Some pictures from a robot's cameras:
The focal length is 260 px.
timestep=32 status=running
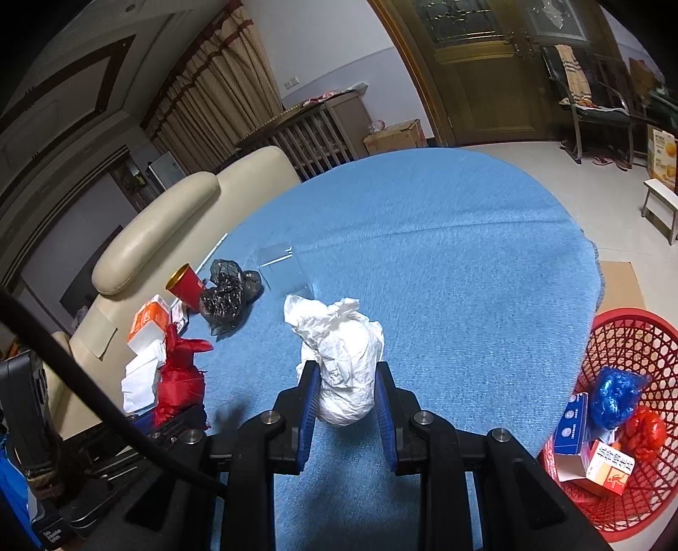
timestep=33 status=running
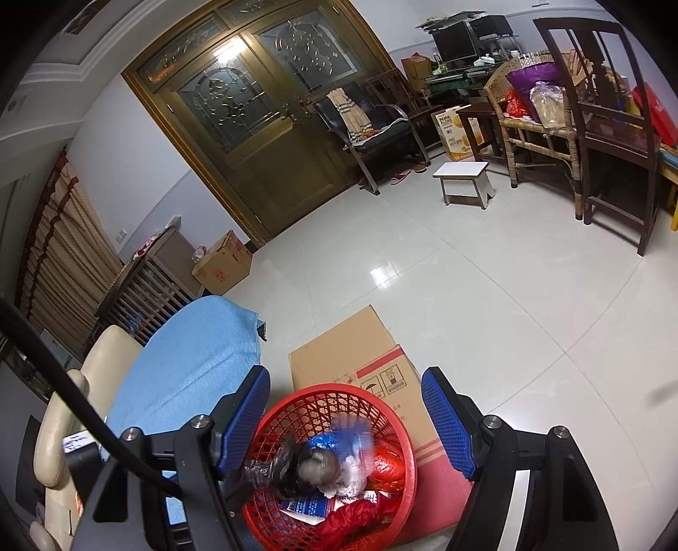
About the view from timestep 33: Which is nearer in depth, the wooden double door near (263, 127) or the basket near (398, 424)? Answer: the basket
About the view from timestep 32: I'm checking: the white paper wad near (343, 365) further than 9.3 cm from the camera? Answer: yep
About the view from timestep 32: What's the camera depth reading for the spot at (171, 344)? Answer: 15.4 cm
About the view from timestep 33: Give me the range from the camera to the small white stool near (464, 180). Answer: 126.6 cm
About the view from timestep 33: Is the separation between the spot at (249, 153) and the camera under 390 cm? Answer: yep
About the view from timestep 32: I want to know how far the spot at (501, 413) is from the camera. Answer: 14.2 cm
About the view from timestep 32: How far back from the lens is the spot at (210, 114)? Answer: 259.0 cm
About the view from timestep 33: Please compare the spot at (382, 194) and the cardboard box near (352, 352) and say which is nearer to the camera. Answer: the cardboard box near (352, 352)
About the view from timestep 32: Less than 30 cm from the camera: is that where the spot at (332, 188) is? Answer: nope
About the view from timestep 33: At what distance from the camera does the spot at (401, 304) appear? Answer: 117.1 cm
